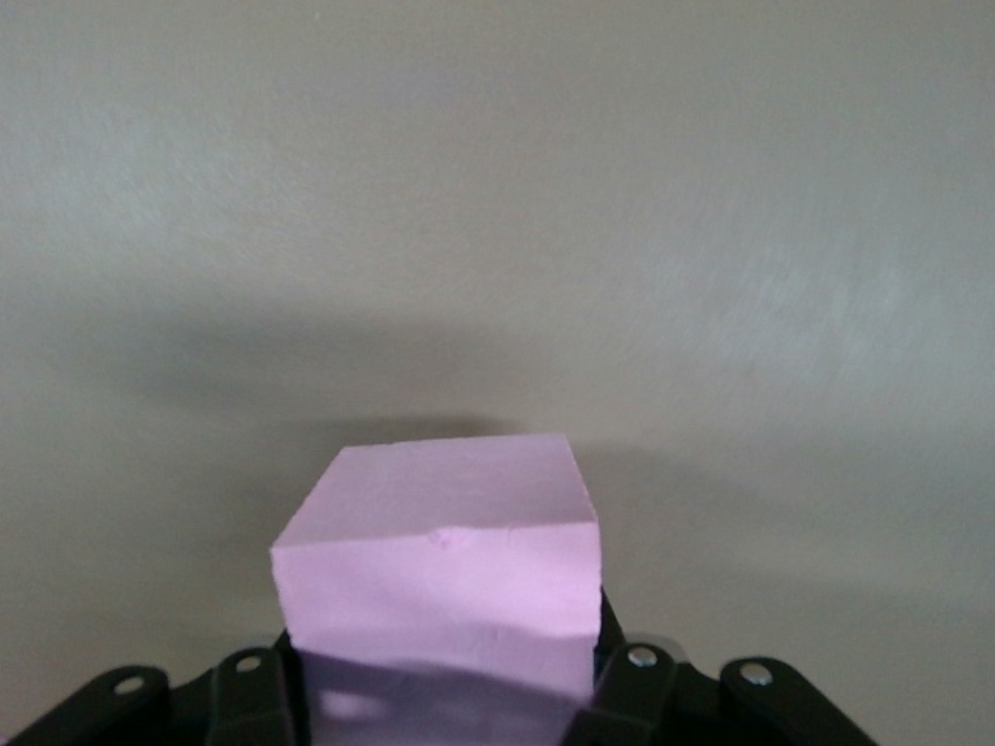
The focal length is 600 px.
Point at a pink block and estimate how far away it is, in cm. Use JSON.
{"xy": [437, 563], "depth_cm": 11.3}
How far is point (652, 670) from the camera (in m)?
0.108
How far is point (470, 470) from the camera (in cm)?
14.8
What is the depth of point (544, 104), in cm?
20.3
